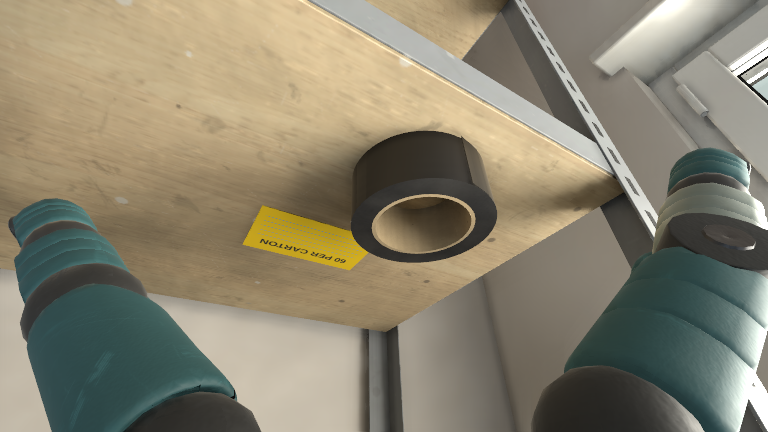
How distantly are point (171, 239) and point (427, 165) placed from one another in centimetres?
28.7

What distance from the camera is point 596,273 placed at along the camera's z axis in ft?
2.096

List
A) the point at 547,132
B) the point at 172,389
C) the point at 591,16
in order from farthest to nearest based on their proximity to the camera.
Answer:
1. the point at 591,16
2. the point at 547,132
3. the point at 172,389

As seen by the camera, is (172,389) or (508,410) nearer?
(172,389)

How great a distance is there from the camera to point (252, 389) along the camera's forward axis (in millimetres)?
492

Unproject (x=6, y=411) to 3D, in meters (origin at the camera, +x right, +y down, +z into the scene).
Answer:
(-0.391, 0.203, 0.366)

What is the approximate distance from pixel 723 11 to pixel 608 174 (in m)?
0.615

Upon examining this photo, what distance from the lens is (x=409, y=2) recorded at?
585mm

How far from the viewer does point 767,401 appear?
21.4 centimetres

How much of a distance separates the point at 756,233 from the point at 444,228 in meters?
0.253

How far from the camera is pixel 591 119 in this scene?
1.200 ft

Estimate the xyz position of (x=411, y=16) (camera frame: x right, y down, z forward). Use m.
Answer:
(0.047, -0.341, 0.603)

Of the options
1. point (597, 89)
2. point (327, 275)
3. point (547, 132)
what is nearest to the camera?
point (547, 132)

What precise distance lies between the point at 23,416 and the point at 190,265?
219 millimetres

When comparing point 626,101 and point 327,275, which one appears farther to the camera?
point 626,101

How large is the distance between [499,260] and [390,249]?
0.183 m

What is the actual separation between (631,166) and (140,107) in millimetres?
733

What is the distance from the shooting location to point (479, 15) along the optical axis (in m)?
0.605

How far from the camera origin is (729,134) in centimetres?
57.9

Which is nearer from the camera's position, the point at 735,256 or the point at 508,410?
the point at 735,256

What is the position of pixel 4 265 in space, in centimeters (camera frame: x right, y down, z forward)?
(-42.8, 5.6, 39.8)

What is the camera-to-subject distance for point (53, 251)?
7.4cm

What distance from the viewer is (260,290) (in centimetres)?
47.2
